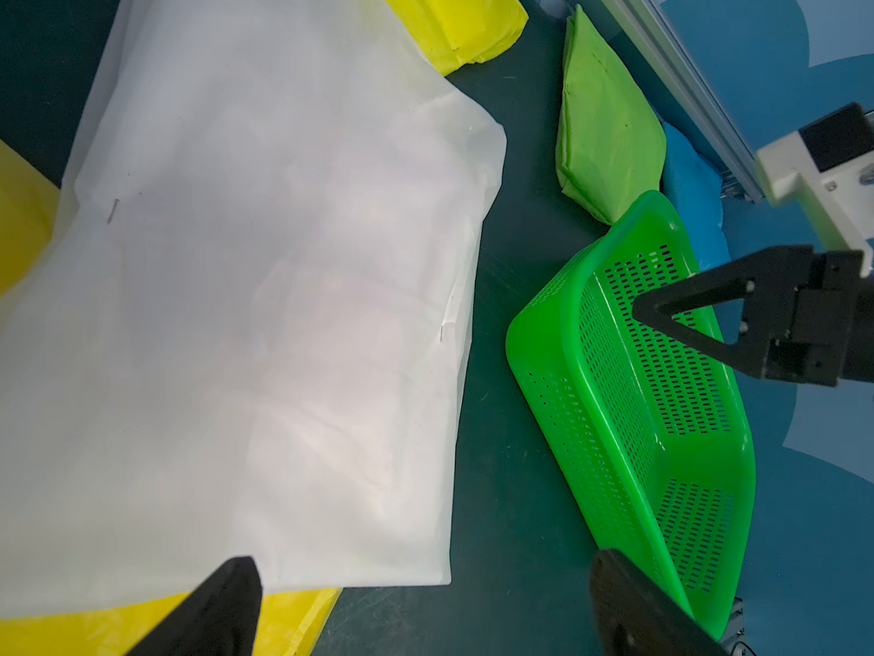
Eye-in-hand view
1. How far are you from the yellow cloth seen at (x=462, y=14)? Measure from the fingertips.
Roughly 384 mm
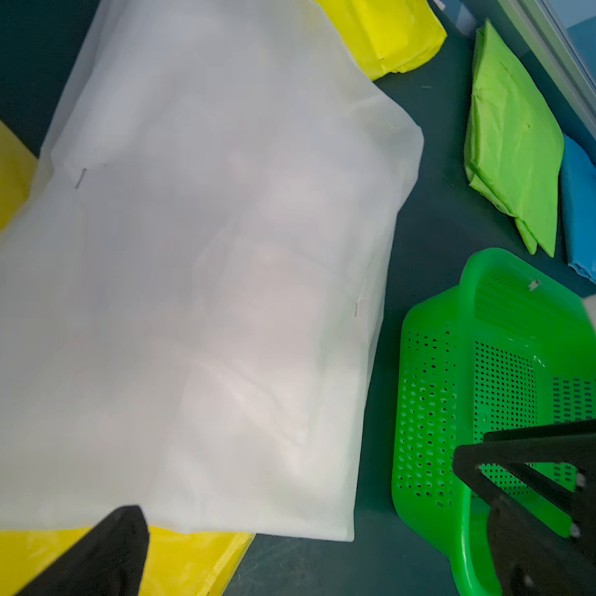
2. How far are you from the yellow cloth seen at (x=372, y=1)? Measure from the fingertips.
Roughly 391 mm
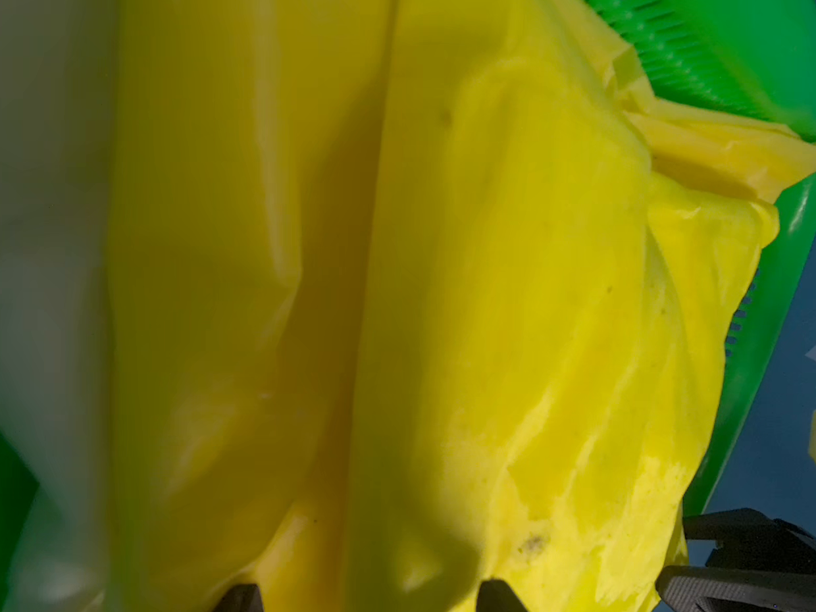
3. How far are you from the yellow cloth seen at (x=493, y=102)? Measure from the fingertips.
Roughly 88 mm
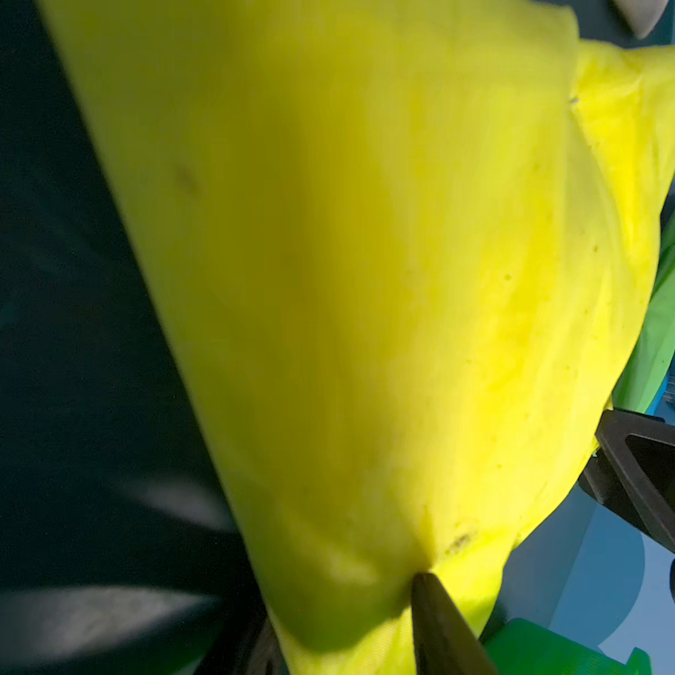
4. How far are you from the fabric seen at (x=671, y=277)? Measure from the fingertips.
Roughly 367 mm
